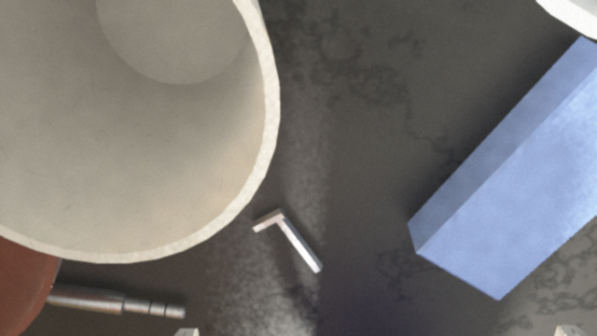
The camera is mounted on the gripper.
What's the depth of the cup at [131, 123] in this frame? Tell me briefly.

Somewhere near 176 mm.

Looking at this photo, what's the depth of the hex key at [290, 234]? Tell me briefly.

It's roughly 234 mm from the lens.

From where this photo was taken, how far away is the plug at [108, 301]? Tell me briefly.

Its depth is about 249 mm.

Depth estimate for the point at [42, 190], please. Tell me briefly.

Roughly 139 mm.

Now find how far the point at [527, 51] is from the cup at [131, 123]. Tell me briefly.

I'd say 148 mm.

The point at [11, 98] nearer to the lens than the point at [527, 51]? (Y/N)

Y

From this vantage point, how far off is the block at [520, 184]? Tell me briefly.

Roughly 197 mm.

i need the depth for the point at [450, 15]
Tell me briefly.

Approximately 192 mm.

